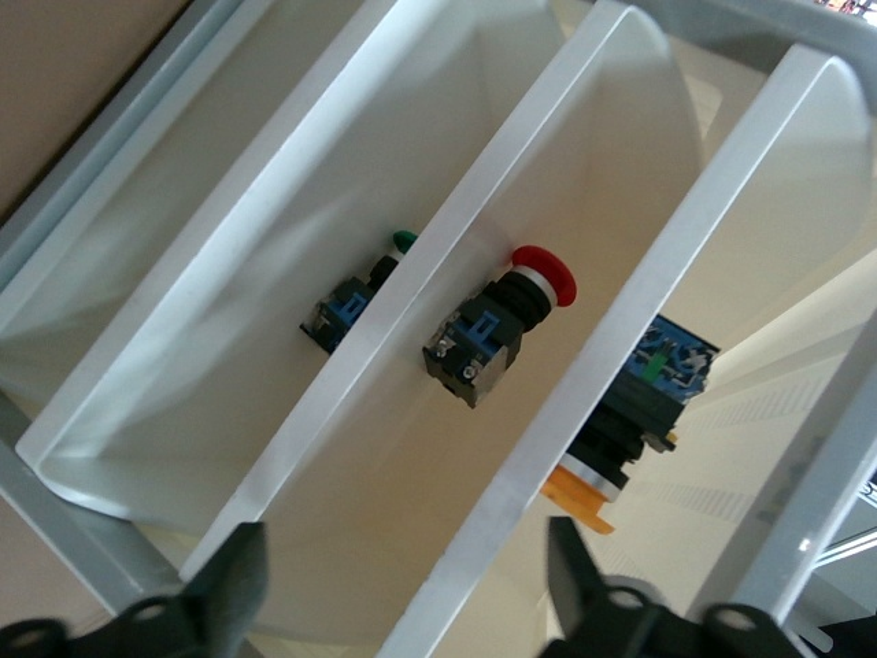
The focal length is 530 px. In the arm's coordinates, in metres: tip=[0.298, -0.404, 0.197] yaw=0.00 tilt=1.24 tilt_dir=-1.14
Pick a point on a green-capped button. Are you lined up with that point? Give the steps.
Green-capped button: pixel (354, 295)
Spot straight below the gripper: (179, 336)
Offset right in the picture ≈ 0.073 m
Offset up in the picture ≈ -0.060 m, after correcting for the viewing angle (in raw pixels, the point is above the landing spot)
Picture right, in the arm's axes = (cos(yaw), sin(yaw)) = (cos(0.00), sin(0.00)) = (1.000, 0.000)
Picture up, in the arm's axes = (-sin(yaw), cos(yaw)) = (0.000, 1.000)
Move = offset right × picture right + offset up × picture up = 0.073 × (1.000, 0.000) + (-0.060) × (0.000, 1.000) = (0.073, -0.060) m
Target = tip + move = (0.298, -0.404) + (0.073, -0.060) = (0.371, -0.464) m
Distance to move = √(0.073² + (-0.060)²) = 0.094 m
Lined up (within 0.02 m)? 0.094 ≥ 0.02, so no
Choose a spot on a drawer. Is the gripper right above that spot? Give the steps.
Drawer: pixel (768, 398)
Spot straight below the gripper: (179, 336)
Offset right in the picture ≈ 0.129 m
Offset up in the picture ≈ -0.027 m
Picture right, in the arm's axes = (cos(yaw), sin(yaw)) = (cos(0.00), sin(0.00)) = (1.000, 0.000)
Picture up, in the arm's axes = (-sin(yaw), cos(yaw)) = (0.000, 1.000)
Move = offset right × picture right + offset up × picture up = 0.129 × (1.000, 0.000) + (-0.027) × (0.000, 1.000) = (0.129, -0.027) m
Target = tip + move = (0.298, -0.404) + (0.129, -0.027) = (0.427, -0.431) m
Distance to move = √(0.129² + (-0.027)²) = 0.132 m
Lined up (within 0.02 m)? 0.132 ≥ 0.02, so no
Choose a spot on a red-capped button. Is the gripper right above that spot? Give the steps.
Red-capped button: pixel (496, 329)
Spot straight below the gripper: (179, 336)
Offset right in the picture ≈ 0.093 m
Offset up in the picture ≈ -0.039 m
Picture right, in the arm's axes = (cos(yaw), sin(yaw)) = (cos(0.00), sin(0.00)) = (1.000, 0.000)
Picture up, in the arm's axes = (-sin(yaw), cos(yaw)) = (0.000, 1.000)
Move = offset right × picture right + offset up × picture up = 0.093 × (1.000, 0.000) + (-0.039) × (0.000, 1.000) = (0.093, -0.039) m
Target = tip + move = (0.298, -0.404) + (0.093, -0.039) = (0.391, -0.443) m
Distance to move = √(0.093² + (-0.039)²) = 0.101 m
Lined up (within 0.02 m)? 0.101 ≥ 0.02, so no
